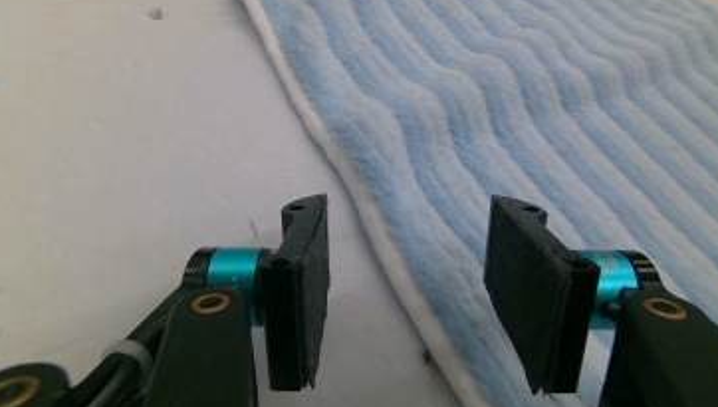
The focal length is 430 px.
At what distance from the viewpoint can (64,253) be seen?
108mm

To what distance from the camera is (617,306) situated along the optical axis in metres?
0.07

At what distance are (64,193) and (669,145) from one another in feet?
0.71

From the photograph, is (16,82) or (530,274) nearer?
(530,274)

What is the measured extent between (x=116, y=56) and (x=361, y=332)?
12.5 centimetres

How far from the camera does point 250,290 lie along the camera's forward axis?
0.08 meters

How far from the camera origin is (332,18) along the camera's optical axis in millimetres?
183

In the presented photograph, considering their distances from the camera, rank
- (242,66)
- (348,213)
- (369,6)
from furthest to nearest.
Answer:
(369,6), (242,66), (348,213)

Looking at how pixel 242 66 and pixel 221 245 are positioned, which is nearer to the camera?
pixel 221 245

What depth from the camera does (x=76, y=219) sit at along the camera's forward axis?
0.372 feet

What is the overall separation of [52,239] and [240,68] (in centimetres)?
8.2

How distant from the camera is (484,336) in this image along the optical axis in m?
0.11

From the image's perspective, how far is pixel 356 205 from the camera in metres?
0.13

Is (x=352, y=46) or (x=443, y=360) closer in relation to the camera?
(x=443, y=360)

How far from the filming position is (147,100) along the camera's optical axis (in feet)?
0.46

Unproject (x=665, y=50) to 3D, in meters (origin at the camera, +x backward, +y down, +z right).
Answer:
(-0.218, -0.078, 0.157)

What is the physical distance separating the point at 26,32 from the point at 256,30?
0.08 metres

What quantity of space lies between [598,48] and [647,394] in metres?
0.20

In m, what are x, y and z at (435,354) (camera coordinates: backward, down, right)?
(-0.108, 0.038, 0.019)

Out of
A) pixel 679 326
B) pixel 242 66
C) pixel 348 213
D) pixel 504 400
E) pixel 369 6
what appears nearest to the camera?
pixel 679 326

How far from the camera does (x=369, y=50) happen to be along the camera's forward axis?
0.575ft

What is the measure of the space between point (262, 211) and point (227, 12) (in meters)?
0.10

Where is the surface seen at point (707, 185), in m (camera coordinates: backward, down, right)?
(-0.163, -0.007, 0.135)
